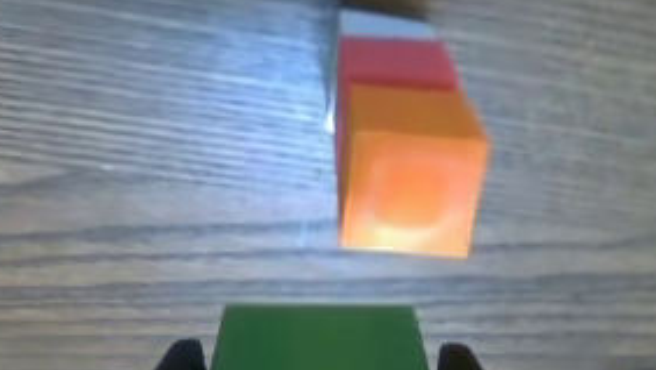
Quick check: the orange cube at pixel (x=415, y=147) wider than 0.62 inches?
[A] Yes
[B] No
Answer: A
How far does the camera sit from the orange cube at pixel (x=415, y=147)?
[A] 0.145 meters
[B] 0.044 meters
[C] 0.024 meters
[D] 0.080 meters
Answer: A
